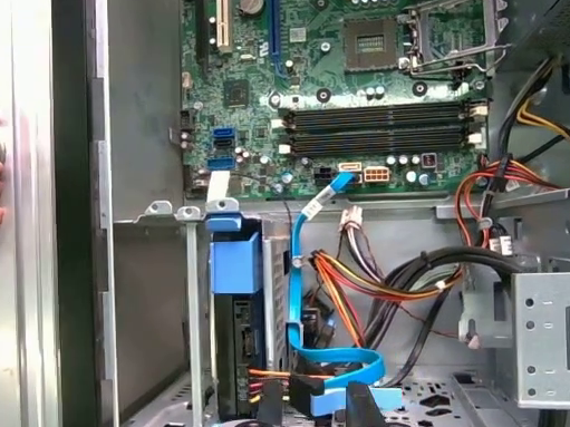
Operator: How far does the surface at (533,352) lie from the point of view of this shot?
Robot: About 0.193 m
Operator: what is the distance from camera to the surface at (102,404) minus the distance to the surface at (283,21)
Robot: About -0.148 m
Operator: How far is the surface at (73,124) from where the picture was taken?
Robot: About 0.220 m
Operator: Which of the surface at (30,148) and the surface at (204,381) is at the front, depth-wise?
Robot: The surface at (204,381)
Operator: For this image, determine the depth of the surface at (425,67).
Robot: About 0.344 m
